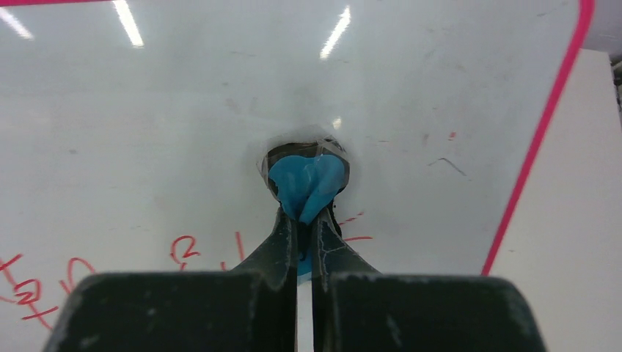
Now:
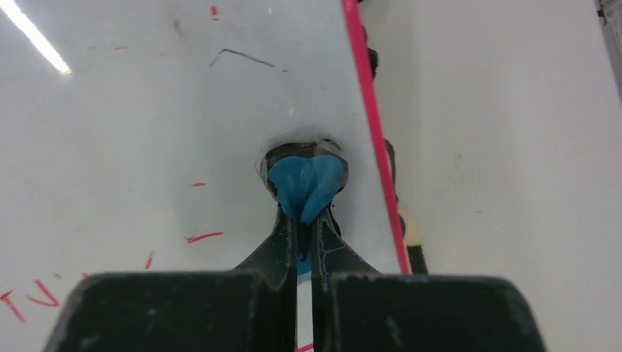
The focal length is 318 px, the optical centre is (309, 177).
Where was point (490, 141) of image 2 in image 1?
[523, 191]
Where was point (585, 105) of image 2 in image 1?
[601, 173]
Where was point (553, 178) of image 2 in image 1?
[571, 230]
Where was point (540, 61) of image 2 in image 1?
[568, 131]
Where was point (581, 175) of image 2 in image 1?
[594, 231]
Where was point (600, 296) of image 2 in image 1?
[603, 336]
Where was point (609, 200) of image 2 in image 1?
[615, 256]
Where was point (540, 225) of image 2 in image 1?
[559, 268]
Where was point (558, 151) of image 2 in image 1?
[577, 208]
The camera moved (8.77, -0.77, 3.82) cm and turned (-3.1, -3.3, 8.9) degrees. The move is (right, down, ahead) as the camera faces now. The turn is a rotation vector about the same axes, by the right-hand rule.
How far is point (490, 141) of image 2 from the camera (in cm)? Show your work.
Match in image 1: (523, 191)
Lens distortion: small
Without the rotation = (523, 191) rotated by (3.1, 3.3, -8.9) degrees = (549, 138)
Shift in x = 549 - 490 = 59 px
Pixels from centre = 549 - 309 = 240 px
Depth = (focal length * move right - pixels from centre * move ahead) / shift = (318 * 8.77 - 240 * 3.82) / 59 = (2788.86 - 916.8) / 59 = 1872.06 / 59 = 31.7 cm
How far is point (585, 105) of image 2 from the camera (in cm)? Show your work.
Match in image 1: (601, 173)
Lens distortion: small
Without the rotation = (601, 173) rotated by (3.1, 3.3, -8.9) degrees = (633, 106)
Shift in x = 633 - 585 = 48 px
Pixels from centre = 633 - 309 = 324 px
Depth = (focal length * move right - pixels from centre * move ahead) / shift = (318 * 8.77 - 324 * 3.82) / 48 = (2788.86 - 1237.68) / 48 = 1551.18 / 48 = 32.3 cm
